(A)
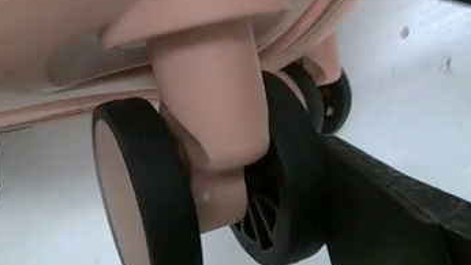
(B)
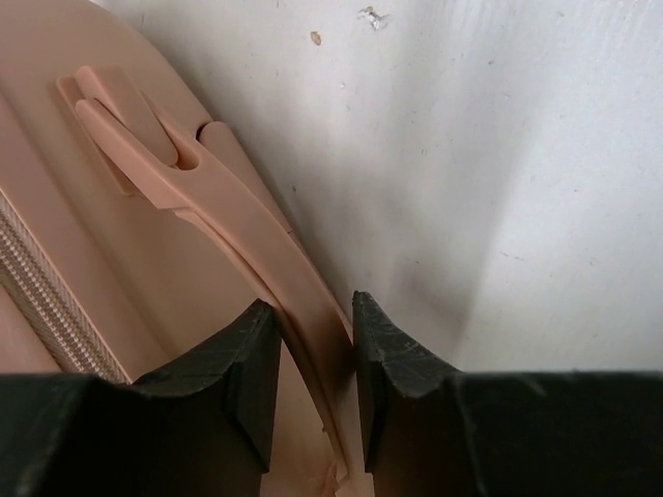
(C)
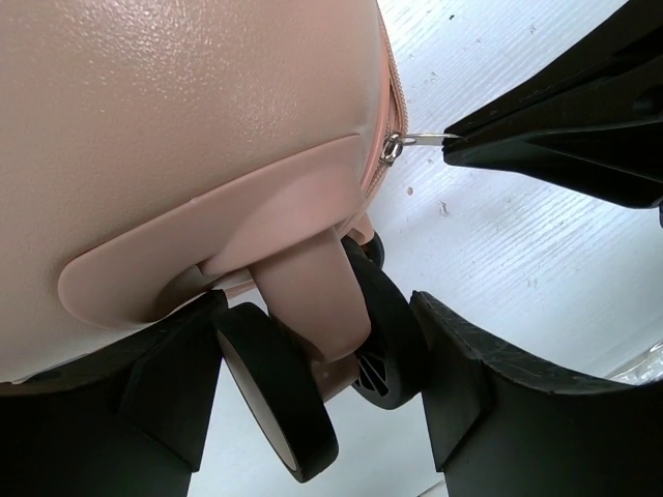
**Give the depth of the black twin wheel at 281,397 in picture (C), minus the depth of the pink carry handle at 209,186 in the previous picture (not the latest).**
-2.8 centimetres.

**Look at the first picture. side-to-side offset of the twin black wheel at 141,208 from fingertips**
0.1 centimetres to the left.

